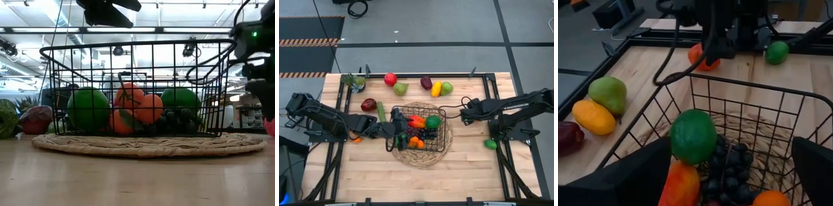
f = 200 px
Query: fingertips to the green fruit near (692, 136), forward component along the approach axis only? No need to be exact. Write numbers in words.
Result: Fourteen centimetres
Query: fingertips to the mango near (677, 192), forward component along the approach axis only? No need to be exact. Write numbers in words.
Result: Nine centimetres
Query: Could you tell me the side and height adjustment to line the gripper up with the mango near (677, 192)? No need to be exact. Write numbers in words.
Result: Left: six centimetres, down: eleven centimetres
